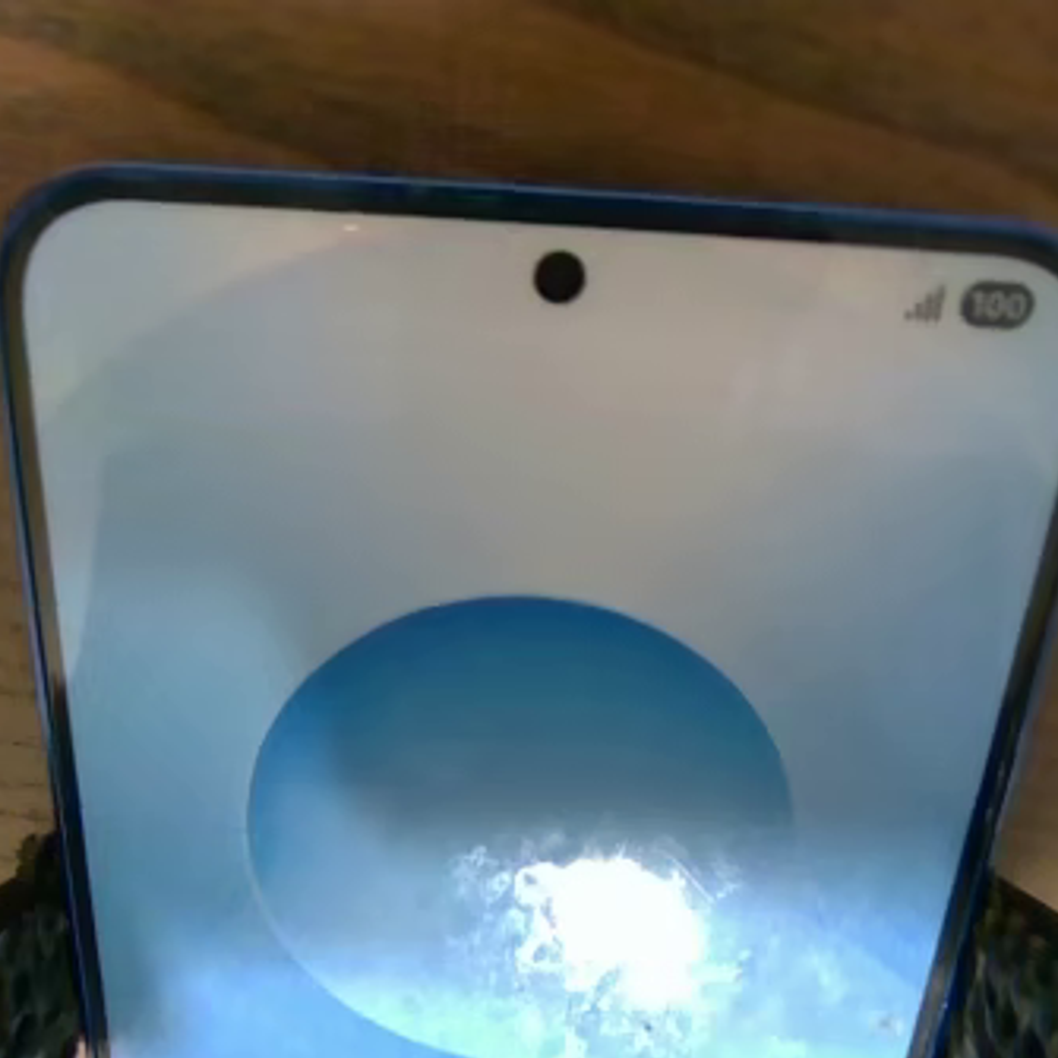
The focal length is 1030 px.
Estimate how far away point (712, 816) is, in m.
0.08
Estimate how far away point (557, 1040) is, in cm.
8.8
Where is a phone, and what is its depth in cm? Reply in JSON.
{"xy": [554, 491], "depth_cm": 7.2}
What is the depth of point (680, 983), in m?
0.09
